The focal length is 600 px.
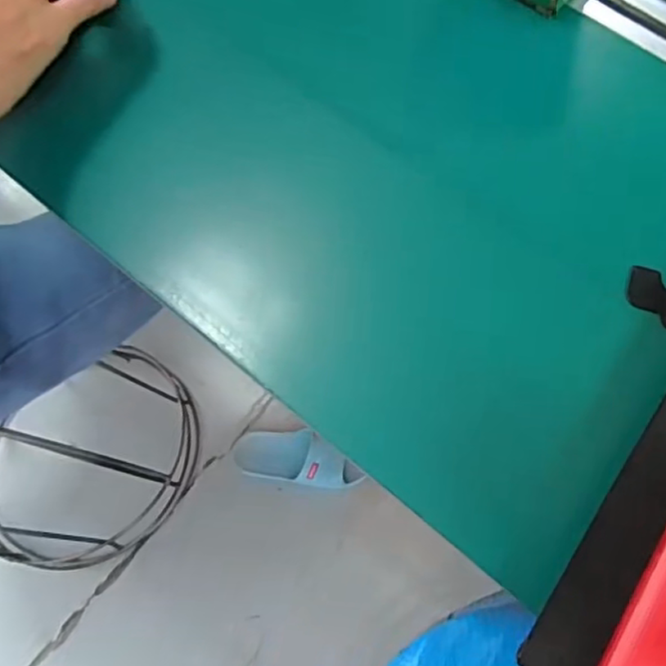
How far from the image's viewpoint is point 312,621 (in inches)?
39.26

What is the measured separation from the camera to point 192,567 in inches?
40.81

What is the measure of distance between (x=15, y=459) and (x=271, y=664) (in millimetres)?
555

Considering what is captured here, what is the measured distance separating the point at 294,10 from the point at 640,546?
380 millimetres

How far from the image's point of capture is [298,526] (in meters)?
1.029

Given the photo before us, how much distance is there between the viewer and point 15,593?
1.132 meters

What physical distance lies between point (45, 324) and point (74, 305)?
28 millimetres

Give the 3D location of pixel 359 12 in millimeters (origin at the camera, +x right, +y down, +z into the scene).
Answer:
(22, -207, 401)

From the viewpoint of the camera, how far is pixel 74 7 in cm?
38.0

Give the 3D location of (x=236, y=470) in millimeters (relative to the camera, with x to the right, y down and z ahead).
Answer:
(-143, 232, 1066)

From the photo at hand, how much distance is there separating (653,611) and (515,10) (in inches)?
14.00

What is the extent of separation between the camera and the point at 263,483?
105.0cm

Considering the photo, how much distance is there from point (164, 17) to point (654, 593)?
1.403 feet

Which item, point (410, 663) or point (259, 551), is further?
point (259, 551)

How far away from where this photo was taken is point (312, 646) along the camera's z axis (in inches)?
38.79

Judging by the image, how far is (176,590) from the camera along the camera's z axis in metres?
1.033

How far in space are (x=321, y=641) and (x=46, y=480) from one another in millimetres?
529

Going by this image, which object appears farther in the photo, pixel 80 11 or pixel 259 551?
pixel 259 551

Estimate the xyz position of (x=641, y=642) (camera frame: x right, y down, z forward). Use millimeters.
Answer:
(113, 114, 200)

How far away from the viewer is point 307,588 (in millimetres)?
1007
